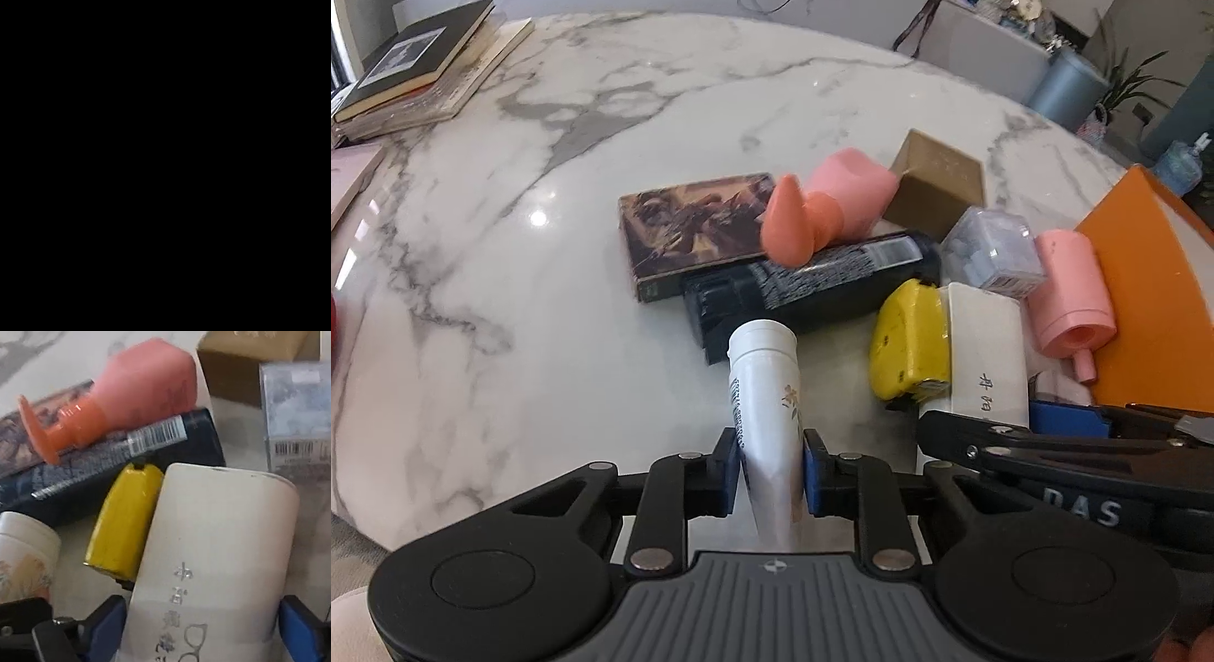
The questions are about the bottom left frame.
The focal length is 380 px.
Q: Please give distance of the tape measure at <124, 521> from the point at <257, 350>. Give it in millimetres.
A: 116 millimetres
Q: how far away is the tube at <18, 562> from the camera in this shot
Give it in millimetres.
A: 174 millimetres
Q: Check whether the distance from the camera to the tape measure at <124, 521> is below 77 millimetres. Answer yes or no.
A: No
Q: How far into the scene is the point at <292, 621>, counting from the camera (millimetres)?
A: 111 millimetres
